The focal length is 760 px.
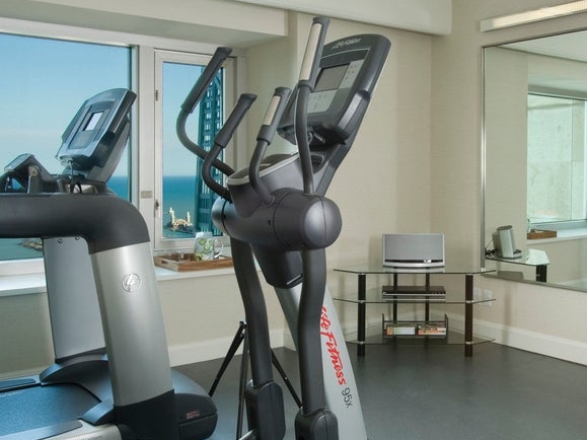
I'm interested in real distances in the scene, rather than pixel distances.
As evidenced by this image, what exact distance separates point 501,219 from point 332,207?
3388mm

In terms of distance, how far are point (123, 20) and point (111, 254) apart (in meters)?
2.04

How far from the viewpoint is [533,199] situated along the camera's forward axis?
482 cm

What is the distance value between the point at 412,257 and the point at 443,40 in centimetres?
169

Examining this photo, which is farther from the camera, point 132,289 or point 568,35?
point 568,35

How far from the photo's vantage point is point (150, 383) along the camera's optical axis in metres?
3.01

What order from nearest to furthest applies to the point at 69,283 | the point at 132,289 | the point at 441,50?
the point at 132,289 < the point at 69,283 < the point at 441,50

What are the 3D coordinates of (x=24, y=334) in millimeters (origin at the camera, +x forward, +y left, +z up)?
(4196, 1415, -611)

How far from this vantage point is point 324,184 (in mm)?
2143

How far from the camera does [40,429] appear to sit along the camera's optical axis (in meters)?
2.95

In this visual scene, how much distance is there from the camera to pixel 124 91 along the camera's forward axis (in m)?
3.48

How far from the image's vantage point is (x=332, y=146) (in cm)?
212

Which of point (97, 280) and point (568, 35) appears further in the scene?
point (568, 35)

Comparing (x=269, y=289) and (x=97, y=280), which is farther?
(x=269, y=289)

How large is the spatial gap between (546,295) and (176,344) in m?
2.36

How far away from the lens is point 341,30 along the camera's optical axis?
5022 millimetres

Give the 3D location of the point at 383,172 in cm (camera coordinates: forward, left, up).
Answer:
(531, -63, 33)

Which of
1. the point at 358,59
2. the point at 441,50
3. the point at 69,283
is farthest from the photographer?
the point at 441,50

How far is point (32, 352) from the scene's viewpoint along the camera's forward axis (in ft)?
13.9

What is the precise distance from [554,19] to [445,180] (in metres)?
1.36

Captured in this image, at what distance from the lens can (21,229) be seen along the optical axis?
8.26ft

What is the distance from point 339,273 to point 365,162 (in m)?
0.78

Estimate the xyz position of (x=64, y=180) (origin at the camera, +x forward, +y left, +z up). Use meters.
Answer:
(3.51, 1.00, 0.17)
